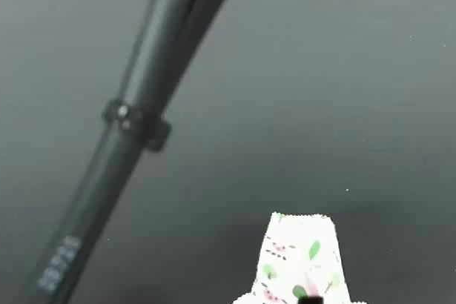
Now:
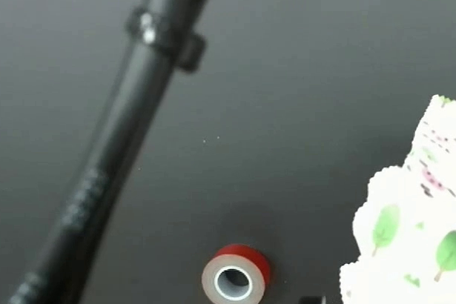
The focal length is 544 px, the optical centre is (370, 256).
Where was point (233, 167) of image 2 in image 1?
[125, 261]
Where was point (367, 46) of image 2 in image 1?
[223, 163]
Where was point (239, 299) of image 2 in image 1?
out of view
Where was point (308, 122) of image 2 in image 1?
[183, 222]
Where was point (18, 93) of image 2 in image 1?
out of view
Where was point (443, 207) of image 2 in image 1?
out of view
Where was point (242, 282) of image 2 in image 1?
out of view
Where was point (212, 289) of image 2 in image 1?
out of view
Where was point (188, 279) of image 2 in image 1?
out of view
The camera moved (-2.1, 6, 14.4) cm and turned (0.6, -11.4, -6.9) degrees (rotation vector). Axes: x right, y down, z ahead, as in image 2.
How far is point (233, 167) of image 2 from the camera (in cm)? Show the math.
Same point in image 1: (125, 261)
Lens distortion: small
With the camera's turn undone = (125, 261) rotated by (-0.6, 11.4, 6.9) degrees = (246, 245)
Parallax in y = 245 − 167 = 78 px
Pixels from centre = 245 − 256 = -11 px
Depth = (focal length × move down − pixels from centre × move ahead) ÷ parallax = (544 × 6 − (-11) × 14.4) ÷ 78 = (3264 − (-158.4)) ÷ 78 = 3422.4 ÷ 78 = 43.9 cm
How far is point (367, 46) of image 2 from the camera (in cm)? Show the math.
Same point in image 1: (223, 163)
Lens distortion: small
With the camera's turn undone = (223, 163) rotated by (-0.6, 11.4, 6.9) degrees = (346, 162)
Parallax in y = 162 − 46 = 116 px
Pixels from centre = 162 − 256 = -94 px
Depth = (focal length × move down − pixels from centre × move ahead) ÷ parallax = (544 × 6 − (-94) × 14.4) ÷ 116 = (3264 − (-1353.6)) ÷ 116 = 4617.6 ÷ 116 = 39.8 cm
